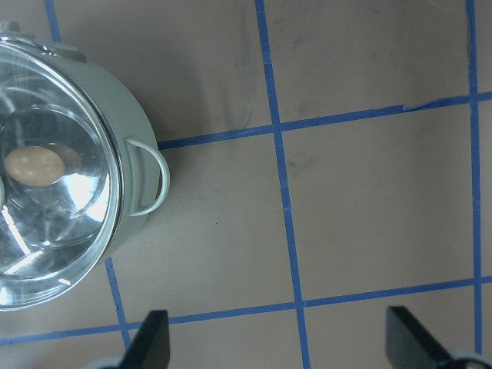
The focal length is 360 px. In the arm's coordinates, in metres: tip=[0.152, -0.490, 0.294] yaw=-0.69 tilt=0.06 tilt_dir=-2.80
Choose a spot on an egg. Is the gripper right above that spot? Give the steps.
Egg: at (33, 165)
Spot straight below the gripper: (264, 197)
Error right in the image: about -0.243 m
Error up in the image: about 0.050 m
Image right, in the arm's axes = (cos(yaw), sin(yaw)) = (cos(-0.69), sin(-0.69)) = (0.771, -0.637)
Image up, in the arm's axes = (-sin(yaw), cos(yaw)) = (0.637, 0.771)
Move = error right * image right + error up * image up = -0.243 * (0.771, -0.637) + 0.050 * (0.637, 0.771) = (-0.156, 0.193) m
Goal = tip + move = (0.152, -0.490) + (-0.156, 0.193) = (-0.004, -0.297) m
Distance to move = sqrt((-0.156)^2 + 0.193^2) = 0.248 m
Lined up (within 0.02 m)? 0.248 >= 0.02, so no
